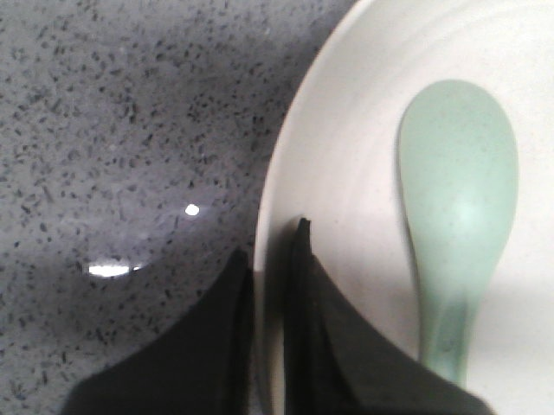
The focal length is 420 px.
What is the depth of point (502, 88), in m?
0.15
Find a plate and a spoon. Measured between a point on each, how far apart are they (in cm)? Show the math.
Plate: pixel (333, 169), depth ≈ 13.8 cm
Spoon: pixel (459, 153), depth ≈ 14.6 cm
Difference across the image ≈ 4.4 cm
Depth difference = 14.6 − 13.8 = 0.8 cm
Total distance = √(difference across the image² + depth difference²) = √(4.4² + 0.8²) = 4.5 cm
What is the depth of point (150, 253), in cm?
13.5
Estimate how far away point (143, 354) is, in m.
0.07
